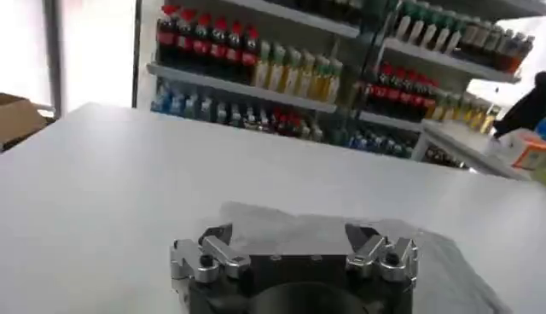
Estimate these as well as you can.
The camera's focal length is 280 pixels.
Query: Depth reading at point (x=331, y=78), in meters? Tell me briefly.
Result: Close to 1.36 meters.
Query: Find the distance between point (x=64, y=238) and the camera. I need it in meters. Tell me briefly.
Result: Roughly 0.25 meters from the viewpoint.
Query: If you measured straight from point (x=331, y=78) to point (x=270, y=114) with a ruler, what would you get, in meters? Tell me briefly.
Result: It's about 0.36 meters.
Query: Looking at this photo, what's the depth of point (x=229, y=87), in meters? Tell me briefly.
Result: About 1.28 meters.
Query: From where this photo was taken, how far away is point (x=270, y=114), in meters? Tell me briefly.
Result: 1.49 meters or so.
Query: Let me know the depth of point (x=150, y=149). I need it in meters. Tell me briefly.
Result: Approximately 0.43 meters.
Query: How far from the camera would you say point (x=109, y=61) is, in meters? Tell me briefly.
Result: Roughly 1.73 meters from the viewpoint.
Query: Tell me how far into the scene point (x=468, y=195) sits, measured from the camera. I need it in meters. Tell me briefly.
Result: Point (x=468, y=195) sits about 0.59 meters away.
